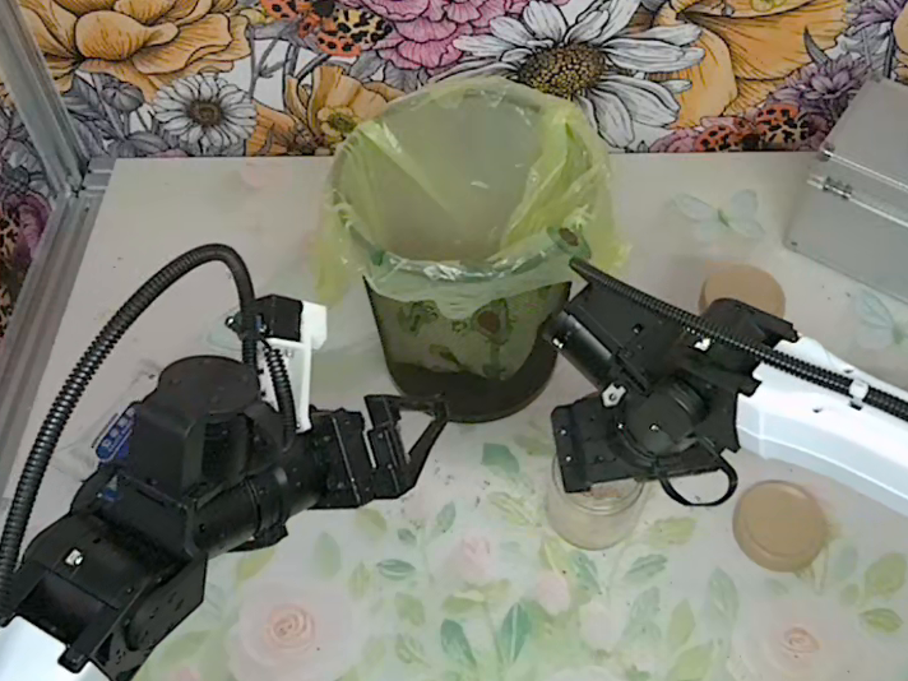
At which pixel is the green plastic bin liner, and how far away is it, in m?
(471, 198), 0.941 m
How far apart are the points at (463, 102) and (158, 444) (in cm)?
48.9
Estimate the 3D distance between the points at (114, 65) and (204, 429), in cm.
76.9
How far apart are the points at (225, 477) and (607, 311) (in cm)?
26.3
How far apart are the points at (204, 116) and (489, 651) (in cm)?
73.5
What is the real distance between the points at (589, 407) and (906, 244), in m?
0.46
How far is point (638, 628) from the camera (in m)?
0.87
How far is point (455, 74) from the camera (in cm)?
117.0
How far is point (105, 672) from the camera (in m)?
0.49
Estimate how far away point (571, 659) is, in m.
0.85
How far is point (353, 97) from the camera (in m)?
1.20
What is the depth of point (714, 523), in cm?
93.1
